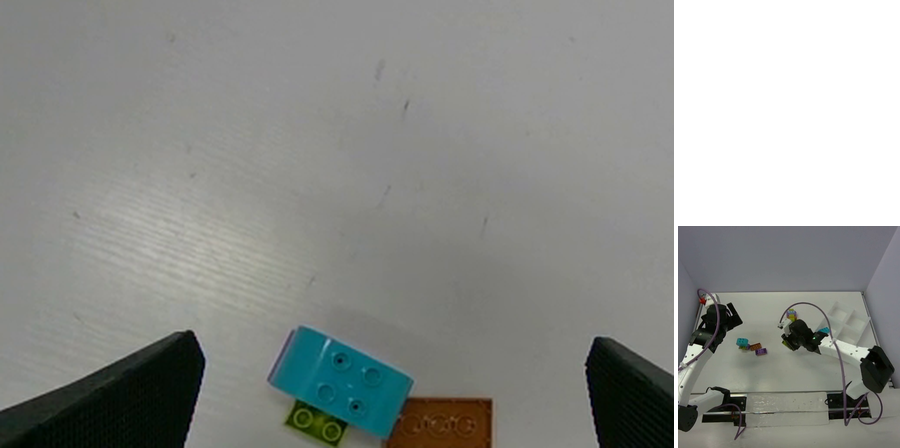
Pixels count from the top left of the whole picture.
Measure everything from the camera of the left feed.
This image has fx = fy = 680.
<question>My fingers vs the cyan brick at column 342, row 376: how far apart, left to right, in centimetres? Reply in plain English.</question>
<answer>Measured left/right from the fingertips, the cyan brick at column 342, row 376 sits 3 cm left.</answer>
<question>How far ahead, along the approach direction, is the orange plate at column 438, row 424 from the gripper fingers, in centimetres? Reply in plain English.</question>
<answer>The approach-axis offset between the TCP and the orange plate at column 438, row 424 is 10 cm.</answer>
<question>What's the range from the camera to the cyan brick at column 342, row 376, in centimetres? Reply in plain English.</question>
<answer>The picture puts the cyan brick at column 342, row 376 at a depth of 31 cm.</answer>
